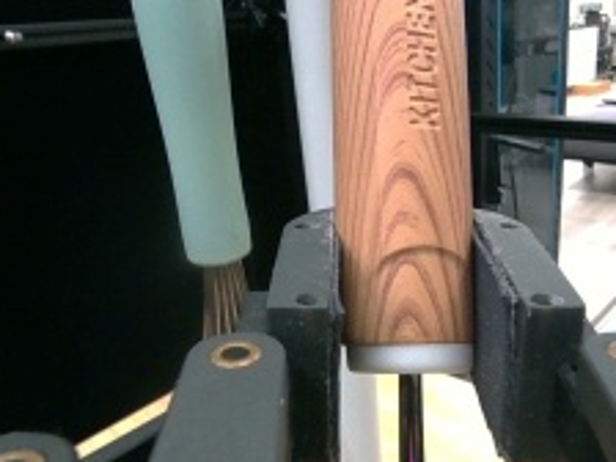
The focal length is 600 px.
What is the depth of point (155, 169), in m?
1.277
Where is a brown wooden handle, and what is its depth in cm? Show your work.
Pixel: (400, 17)
Endpoints: (337, 131), (466, 128)
Apparent size = √((466 - 337)² + (131 - 128)²) = 129 px
Real size ≈ 2.2 cm
Distance = focal length × real size / apparent size = 600 × 2.2 / 129 = 10.2 cm
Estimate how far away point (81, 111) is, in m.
1.130
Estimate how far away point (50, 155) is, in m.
1.106
